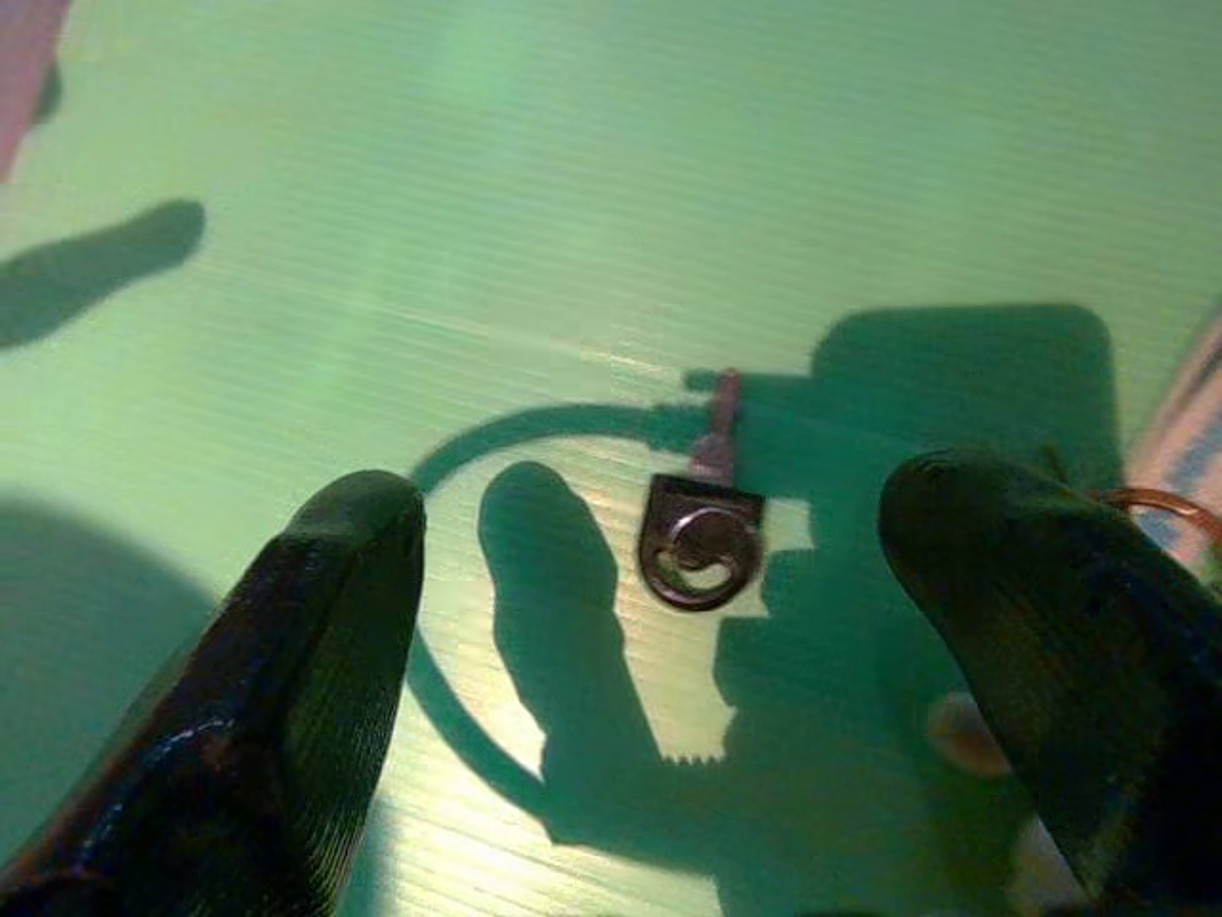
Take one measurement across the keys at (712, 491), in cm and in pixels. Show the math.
Real size ≈ 1.8 cm
Endpoints: (649, 487), (761, 495)
Size in the image = √((761 - 649)² + (495 - 487)²) = 112 px
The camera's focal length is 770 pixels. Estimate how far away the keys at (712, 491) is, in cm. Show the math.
Depth = focal length × real size / size in the image = 770 × 1.8 / 112 = 12.4 cm
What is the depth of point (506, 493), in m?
0.134
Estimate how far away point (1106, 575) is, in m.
0.066
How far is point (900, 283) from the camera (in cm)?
12.9
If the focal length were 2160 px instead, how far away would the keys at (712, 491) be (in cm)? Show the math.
Depth = focal length × real size / size in the image = 2160 × 1.8 / 112 = 34.7 cm
